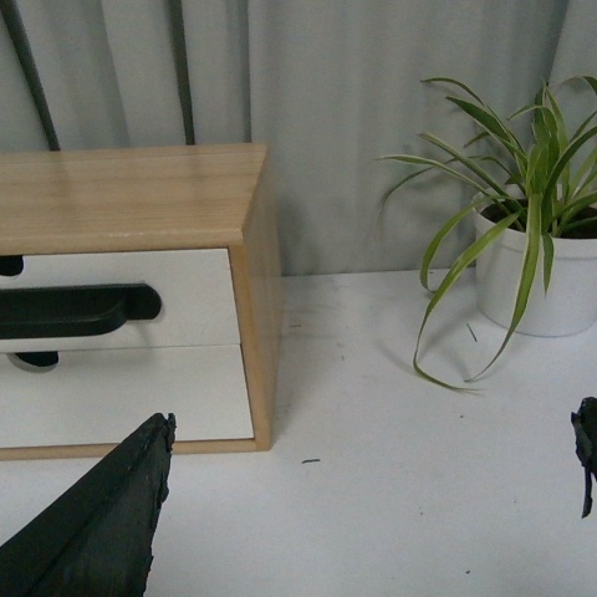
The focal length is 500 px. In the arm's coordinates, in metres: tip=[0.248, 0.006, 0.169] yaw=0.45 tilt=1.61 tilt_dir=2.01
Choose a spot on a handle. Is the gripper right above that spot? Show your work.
Handle: pixel (32, 312)
Spot straight below the gripper: below the picture
Offset right in the picture ~ -0.199 m
Offset up in the picture ~ 0.213 m
Picture right, in the arm's axes = (cos(yaw), sin(yaw)) = (cos(0.45), sin(0.45)) = (0.900, 0.435)
Picture up, in the arm's axes = (-sin(yaw), cos(yaw)) = (-0.435, 0.900)
Move = offset right * picture right + offset up * picture up = -0.199 * (0.900, 0.435) + 0.213 * (-0.435, 0.900) = (-0.272, 0.105) m
Target = tip + move = (0.248, 0.006) + (-0.272, 0.105) = (-0.024, 0.111) m
Distance to move = sqrt((-0.272)**2 + 0.105**2) = 0.292 m
Lined up (within 0.02 m)? 0.292 >= 0.02, so no
